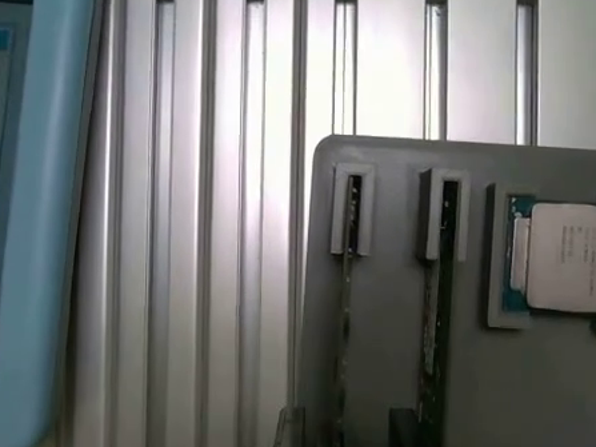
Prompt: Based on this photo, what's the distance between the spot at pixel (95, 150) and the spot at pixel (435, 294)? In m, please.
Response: The distance is about 0.156 m.

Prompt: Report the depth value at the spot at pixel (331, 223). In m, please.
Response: Depth: 0.220 m.

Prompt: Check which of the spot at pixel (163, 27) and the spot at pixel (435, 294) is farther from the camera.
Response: the spot at pixel (163, 27)

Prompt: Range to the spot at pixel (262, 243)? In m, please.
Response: About 0.228 m from the camera.

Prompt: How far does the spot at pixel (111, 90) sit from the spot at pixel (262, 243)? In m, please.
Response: That's roughly 0.095 m.

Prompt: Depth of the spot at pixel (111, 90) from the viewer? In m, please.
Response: Looks like 0.232 m.

